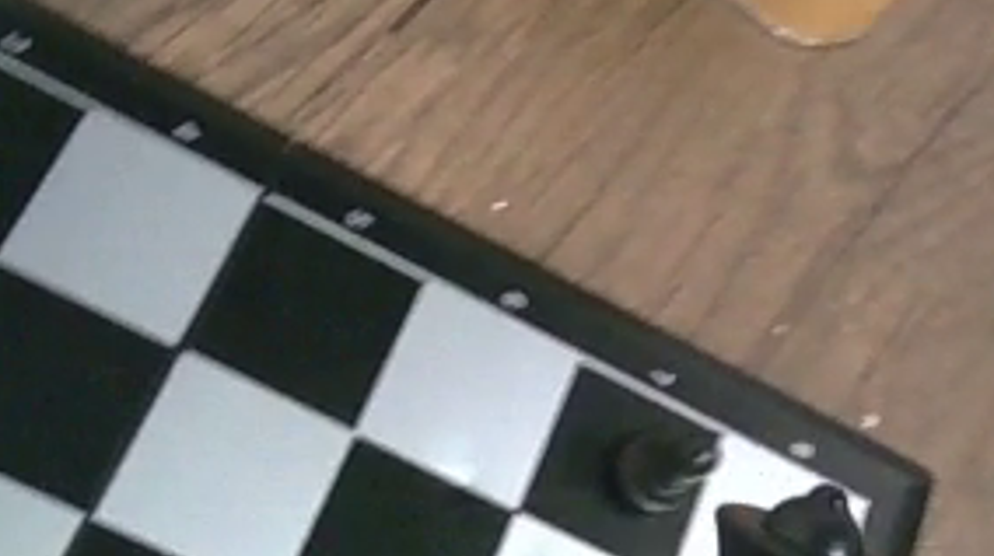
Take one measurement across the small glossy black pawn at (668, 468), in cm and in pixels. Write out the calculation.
Physical size ≈ 1.9 cm
Opposite edges: (614, 468), (715, 468)
Size in the image = 715 − 614 = 101 px
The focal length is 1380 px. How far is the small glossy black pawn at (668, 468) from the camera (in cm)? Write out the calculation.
Distance = focal length × physical size ÷ size in the image = 1380 × 1.9 ÷ 101 = 26.0 cm
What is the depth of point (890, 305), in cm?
30.4
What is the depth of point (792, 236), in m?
0.300
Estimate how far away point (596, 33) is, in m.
0.295
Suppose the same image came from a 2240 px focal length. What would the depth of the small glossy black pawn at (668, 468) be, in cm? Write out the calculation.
Distance = focal length × physical size ÷ size in the image = 2240 × 1.9 ÷ 101 = 42.1 cm
